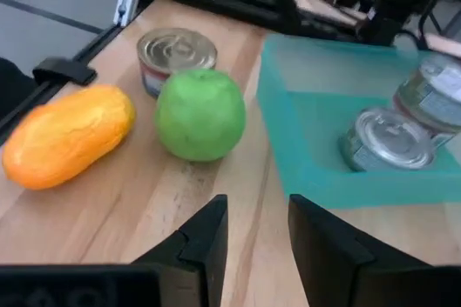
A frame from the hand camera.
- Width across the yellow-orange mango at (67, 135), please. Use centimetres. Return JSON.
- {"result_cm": 5.6}
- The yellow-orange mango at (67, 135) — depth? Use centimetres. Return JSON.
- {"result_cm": 20.3}
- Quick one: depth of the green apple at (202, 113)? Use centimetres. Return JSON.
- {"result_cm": 22.2}
